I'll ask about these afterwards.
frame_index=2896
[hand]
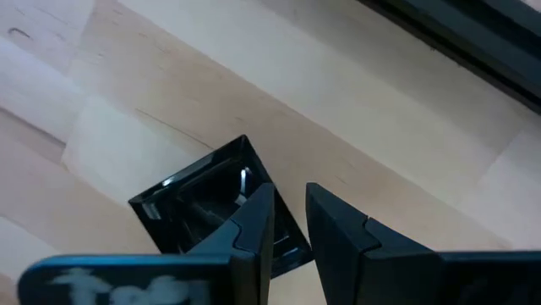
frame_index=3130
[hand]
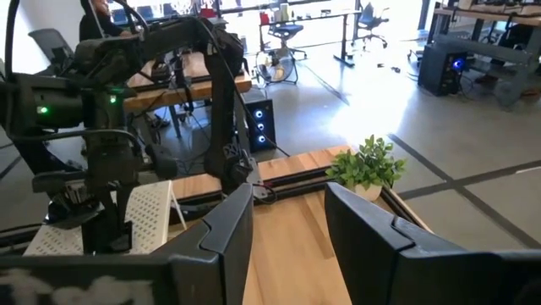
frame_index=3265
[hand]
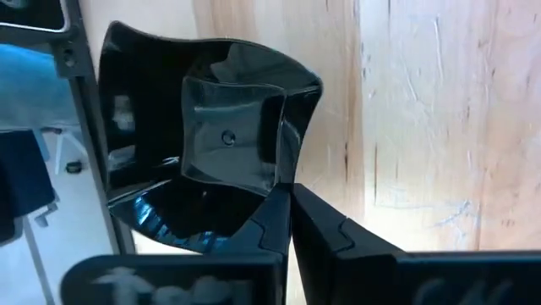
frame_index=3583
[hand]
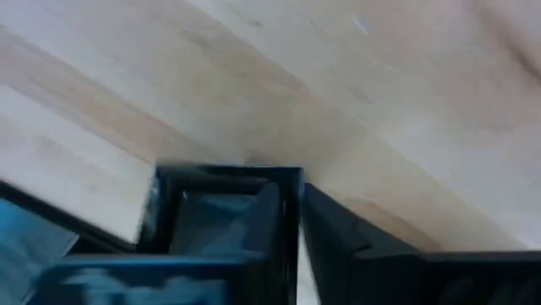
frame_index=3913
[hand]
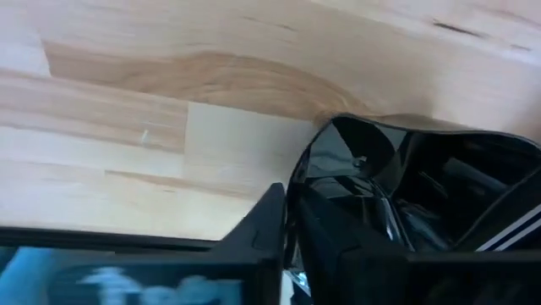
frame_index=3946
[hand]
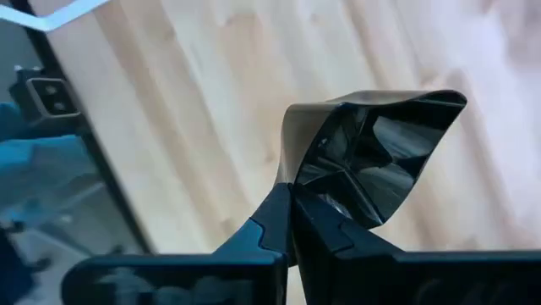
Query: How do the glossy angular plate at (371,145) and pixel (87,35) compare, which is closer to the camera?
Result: Of the glossy angular plate at (371,145) and pixel (87,35), the lower depth value goes to the glossy angular plate at (371,145).
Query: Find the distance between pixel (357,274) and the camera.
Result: The distance between the lens and pixel (357,274) is 5.0 centimeters.
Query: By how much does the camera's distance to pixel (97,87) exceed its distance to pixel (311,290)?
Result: With pixel (311,290) set to zero depth, pixel (97,87) sits at 24.1 centimeters.
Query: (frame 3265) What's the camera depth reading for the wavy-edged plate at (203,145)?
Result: The wavy-edged plate at (203,145) sits 13.0 centimeters from the camera.
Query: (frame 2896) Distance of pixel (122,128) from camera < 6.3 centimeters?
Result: No
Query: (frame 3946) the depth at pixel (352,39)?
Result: Along the camera's viewing axis, pixel (352,39) is 28.8 centimeters out.
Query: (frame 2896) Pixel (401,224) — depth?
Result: The z-distance from the camera to pixel (401,224) is 13.0 centimeters.
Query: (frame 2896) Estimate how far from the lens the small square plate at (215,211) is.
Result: The small square plate at (215,211) is at a depth of 12.9 centimeters.
